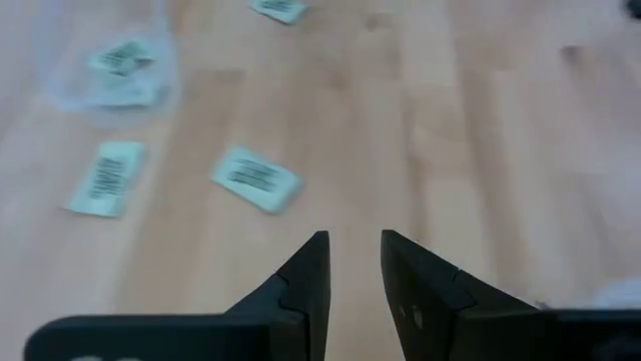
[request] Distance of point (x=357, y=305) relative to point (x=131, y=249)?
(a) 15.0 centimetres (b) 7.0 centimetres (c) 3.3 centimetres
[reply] a
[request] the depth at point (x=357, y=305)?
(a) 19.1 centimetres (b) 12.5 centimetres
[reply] a
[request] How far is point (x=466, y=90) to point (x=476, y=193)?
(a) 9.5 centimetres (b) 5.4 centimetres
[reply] a
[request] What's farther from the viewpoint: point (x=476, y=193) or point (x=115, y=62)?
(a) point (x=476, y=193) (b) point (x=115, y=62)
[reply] b
